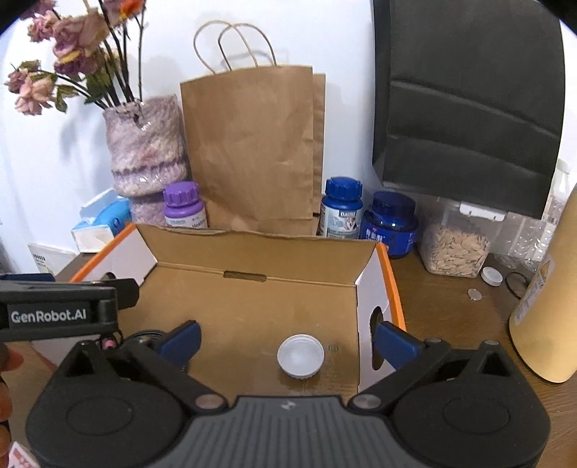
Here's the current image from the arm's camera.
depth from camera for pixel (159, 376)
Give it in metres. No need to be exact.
0.06 metres

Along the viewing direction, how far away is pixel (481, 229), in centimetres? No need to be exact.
30 centimetres

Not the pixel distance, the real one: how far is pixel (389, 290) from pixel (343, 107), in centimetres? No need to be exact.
28 centimetres

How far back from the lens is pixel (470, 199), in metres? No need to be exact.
0.27 metres

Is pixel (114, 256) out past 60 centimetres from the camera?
no

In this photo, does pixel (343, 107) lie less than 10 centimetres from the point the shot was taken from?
no

